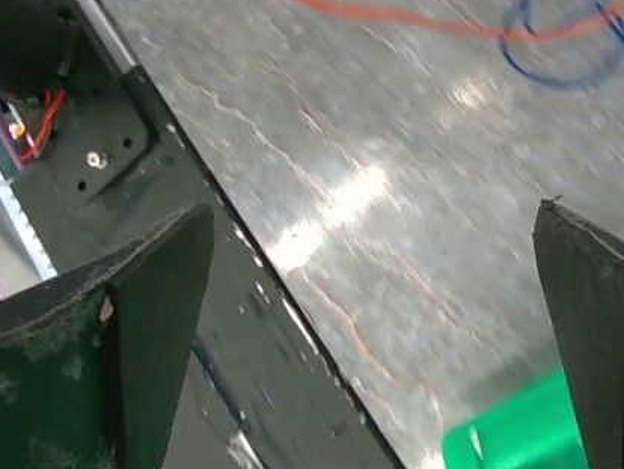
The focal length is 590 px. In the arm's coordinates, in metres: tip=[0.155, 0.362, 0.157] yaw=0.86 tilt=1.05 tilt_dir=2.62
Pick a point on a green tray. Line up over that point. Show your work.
Green tray: at (514, 456)
Going straight down, the gripper lands at: (467, 222)
Gap right in the picture ≈ 0.023 m
Gap up in the picture ≈ -0.090 m
Picture right, in the arm's axes = (cos(yaw), sin(yaw)) = (cos(0.86), sin(0.86)) = (0.652, 0.758)
Picture up, in the arm's axes = (-sin(yaw), cos(yaw)) = (-0.758, 0.652)
Move = gap right · picture right + gap up · picture up = 0.023 · (0.652, 0.758) + (-0.090) · (-0.758, 0.652) = (0.083, -0.041) m
Goal = tip + move = (0.155, 0.362) + (0.083, -0.041) = (0.238, 0.321) m
Distance to move = √(0.083² + (-0.041)²) = 0.093 m
Lined up before the move (within 0.02 m)? 0.093 ≥ 0.02, so no
